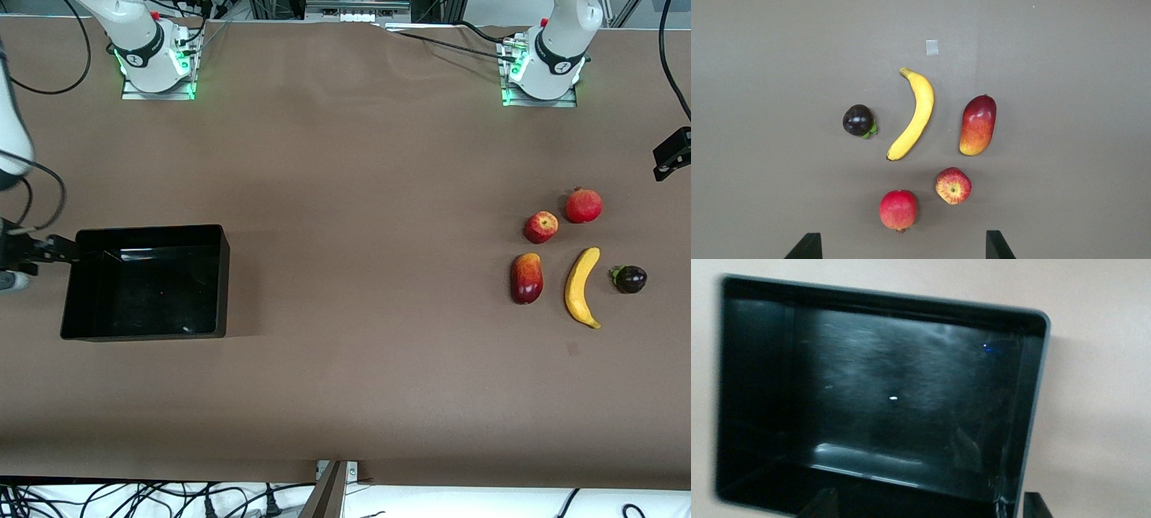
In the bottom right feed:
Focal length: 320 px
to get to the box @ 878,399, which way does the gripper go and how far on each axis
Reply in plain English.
The box @ 878,399 is 7.8 centimetres left, 1.6 centimetres up and 21.9 centimetres forward.
